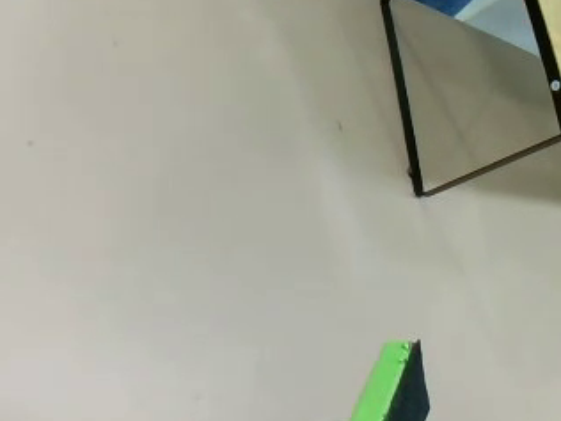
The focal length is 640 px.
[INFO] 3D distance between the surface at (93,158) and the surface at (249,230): 12.7cm
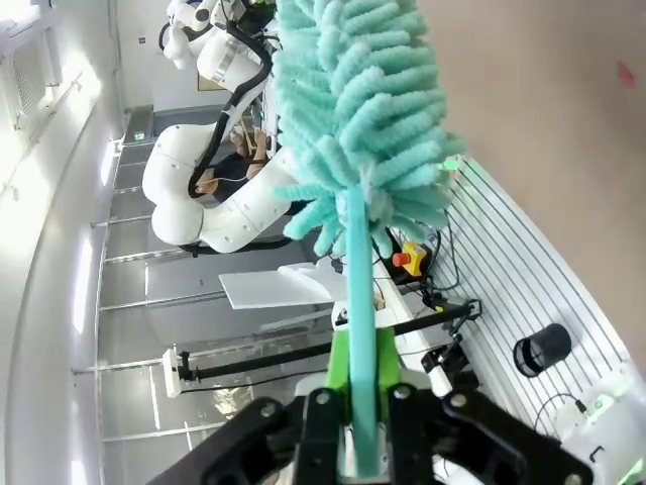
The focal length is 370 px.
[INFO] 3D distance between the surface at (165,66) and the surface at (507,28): 544.4cm
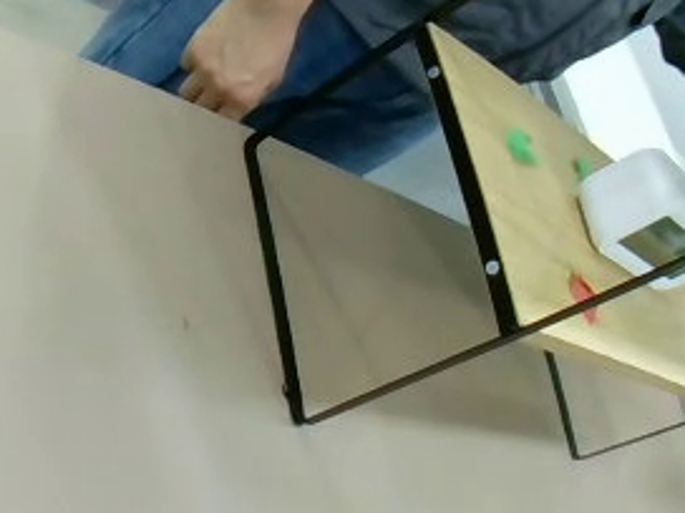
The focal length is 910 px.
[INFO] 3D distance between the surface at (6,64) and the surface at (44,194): 9.7cm
